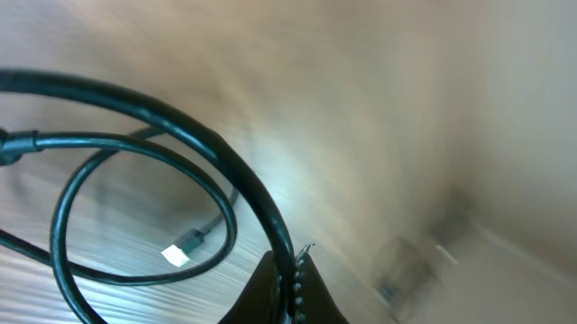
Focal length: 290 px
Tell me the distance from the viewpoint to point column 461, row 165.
52.5 cm.
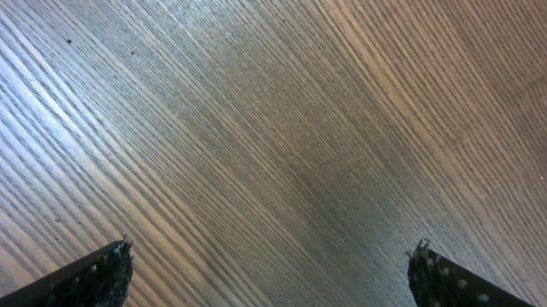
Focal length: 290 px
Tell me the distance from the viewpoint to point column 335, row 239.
17.2 cm.
